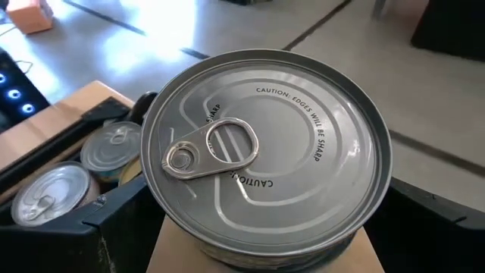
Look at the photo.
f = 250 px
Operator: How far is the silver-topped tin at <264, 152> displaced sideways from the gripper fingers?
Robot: Left by 0.2 cm.
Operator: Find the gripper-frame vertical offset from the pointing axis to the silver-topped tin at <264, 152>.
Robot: Up by 2.0 cm.
